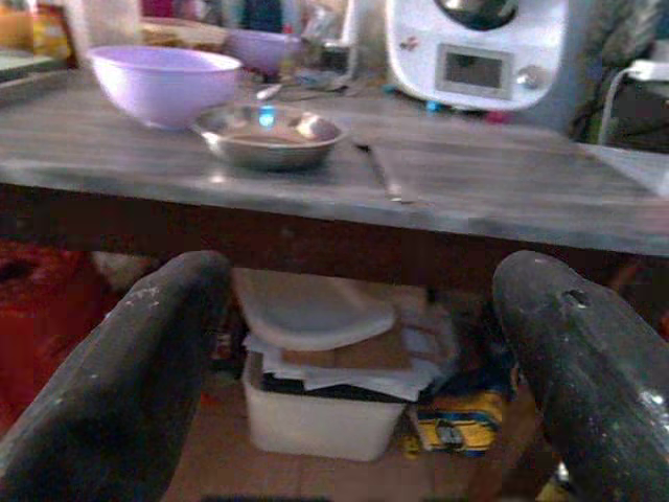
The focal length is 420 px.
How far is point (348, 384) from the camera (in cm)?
76.8
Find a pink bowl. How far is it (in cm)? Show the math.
Position in the image: (161, 86)
Edges: (98, 82), (233, 94)
Size in pixels = sqrt((233 - 98)^2 + (94 - 82)^2) = 136 px
True size: about 12.6 cm
Distance = focal length * true size / size in pixels = 420 * 12.6 / 136 = 38.9 cm
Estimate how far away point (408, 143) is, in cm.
49.4
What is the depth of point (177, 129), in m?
0.417
